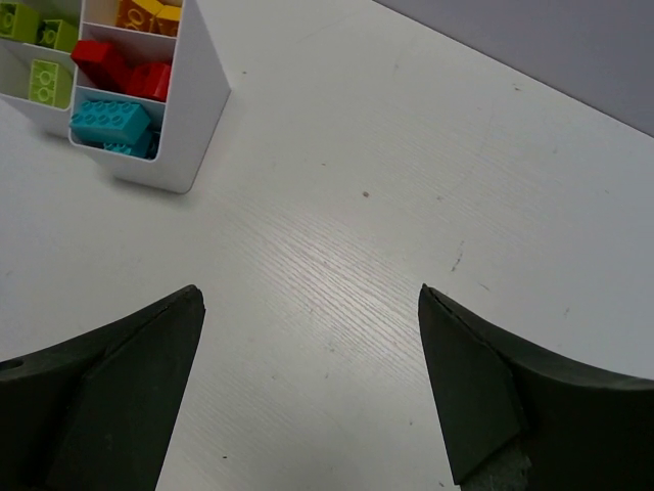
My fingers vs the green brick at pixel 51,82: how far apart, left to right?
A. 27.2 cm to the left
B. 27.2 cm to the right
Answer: A. 27.2 cm to the left
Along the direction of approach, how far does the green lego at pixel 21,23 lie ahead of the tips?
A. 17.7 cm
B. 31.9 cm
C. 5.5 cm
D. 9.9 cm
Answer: B. 31.9 cm
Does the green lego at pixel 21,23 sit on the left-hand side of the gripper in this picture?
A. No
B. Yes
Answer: B. Yes
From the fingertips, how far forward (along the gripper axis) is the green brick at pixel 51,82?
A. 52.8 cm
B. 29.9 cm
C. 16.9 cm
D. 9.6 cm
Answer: B. 29.9 cm
